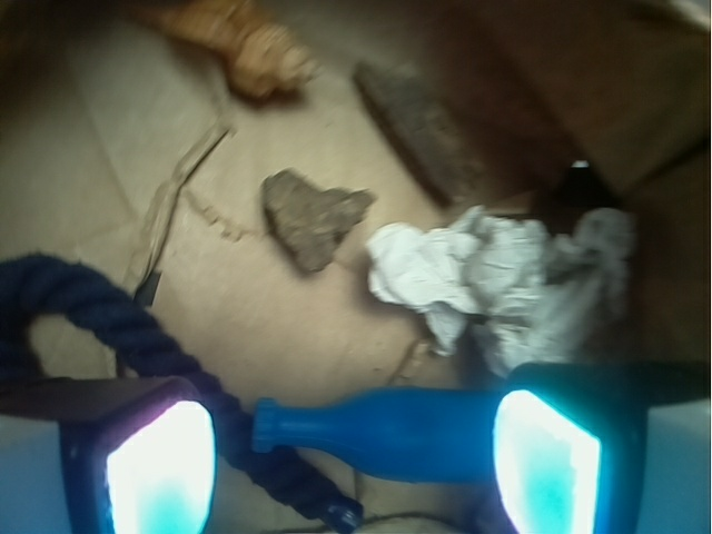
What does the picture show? It shows a gripper above an assortment of items on a brown surface, including a rope, a bottle-shaped object and crumpled white material.
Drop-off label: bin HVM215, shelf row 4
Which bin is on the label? HVM215
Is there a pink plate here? No, there isn't.
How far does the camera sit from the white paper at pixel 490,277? 4.7 inches.
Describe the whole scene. A gripper with two brightly glowing fingertips is held over a worn, brown cardboard-like surface. Below it are a blue bottle-shaped object, a dark blue rope, crumpled white paper or tissue, and a few brown, rough pieces that look like bark or stone. A tan, spiral shell-like object sits near the top.
